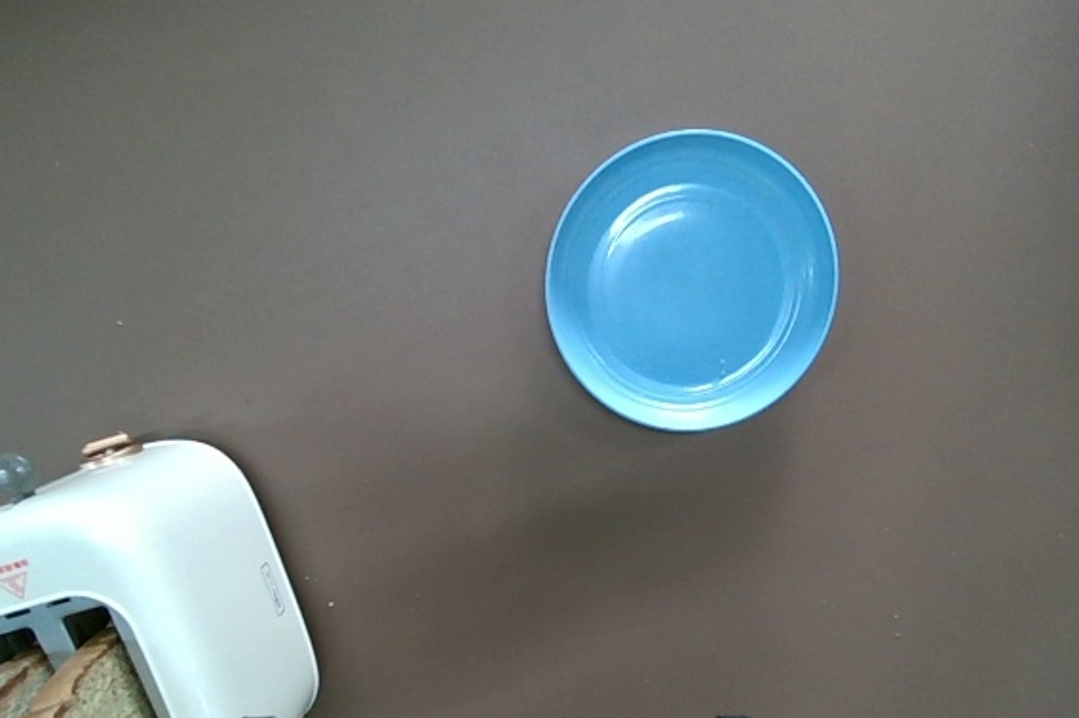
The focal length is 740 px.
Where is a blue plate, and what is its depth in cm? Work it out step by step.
Location: (694, 261)
Edges: (692, 132), (692, 430)
Span in pixels = 430 - 132 = 298 px
Actual span ≈ 19.7 cm
Depth = focal length · actual span / span in pixels = 740 · 19.7 / 298 = 48.9 cm
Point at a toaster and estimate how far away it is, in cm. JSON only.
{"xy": [149, 542], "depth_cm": 38.8}
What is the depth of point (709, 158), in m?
0.485
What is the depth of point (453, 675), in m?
0.572
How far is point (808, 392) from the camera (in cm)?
53.7
